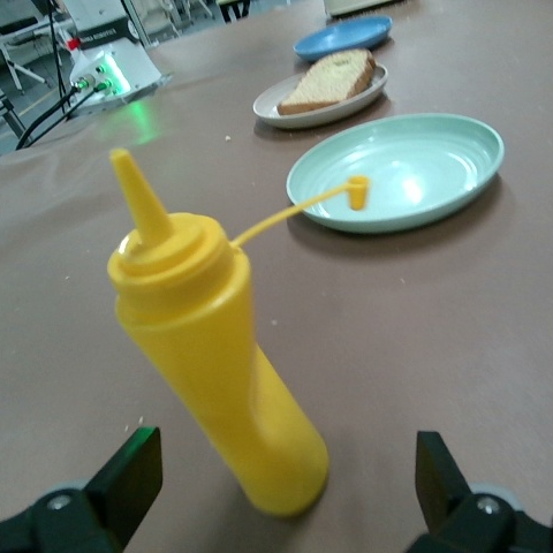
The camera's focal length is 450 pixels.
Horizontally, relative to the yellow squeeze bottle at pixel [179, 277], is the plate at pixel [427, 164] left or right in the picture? right
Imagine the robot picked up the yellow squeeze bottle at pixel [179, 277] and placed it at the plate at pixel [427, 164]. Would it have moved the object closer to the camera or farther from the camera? farther
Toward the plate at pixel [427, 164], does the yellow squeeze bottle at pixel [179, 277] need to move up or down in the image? up
